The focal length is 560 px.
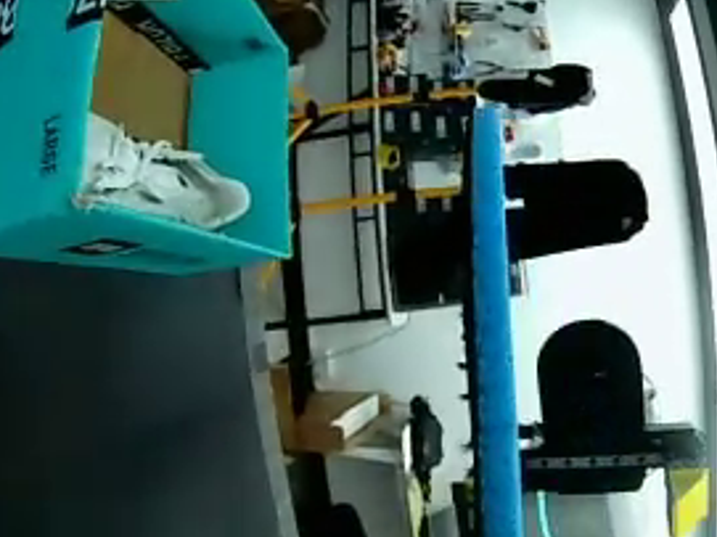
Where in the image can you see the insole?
(496, 464)

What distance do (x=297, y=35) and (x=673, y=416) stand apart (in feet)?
10.810

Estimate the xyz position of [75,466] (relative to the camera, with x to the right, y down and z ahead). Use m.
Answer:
(-0.273, 0.165, 0.447)

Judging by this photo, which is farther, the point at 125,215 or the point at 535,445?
the point at 125,215

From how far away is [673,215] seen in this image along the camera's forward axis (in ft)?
9.849

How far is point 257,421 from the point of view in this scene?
35.05 inches

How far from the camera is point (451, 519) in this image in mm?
2904

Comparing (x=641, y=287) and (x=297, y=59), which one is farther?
(x=297, y=59)

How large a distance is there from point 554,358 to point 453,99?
2606 mm

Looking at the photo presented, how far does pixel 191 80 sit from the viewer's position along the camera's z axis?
2.414ft

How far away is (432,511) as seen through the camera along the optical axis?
2899 millimetres

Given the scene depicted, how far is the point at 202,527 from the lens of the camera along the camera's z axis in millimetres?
645

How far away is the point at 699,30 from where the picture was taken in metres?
2.645

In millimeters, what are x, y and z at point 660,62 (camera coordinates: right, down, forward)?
(1865, -1434, 3114)

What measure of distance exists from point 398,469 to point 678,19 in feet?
9.846

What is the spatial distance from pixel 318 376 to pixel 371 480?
71.8 cm

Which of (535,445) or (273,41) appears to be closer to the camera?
(535,445)

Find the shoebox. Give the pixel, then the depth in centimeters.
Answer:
[107, 67], 54.5 centimeters

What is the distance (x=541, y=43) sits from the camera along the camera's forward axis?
3.246 metres
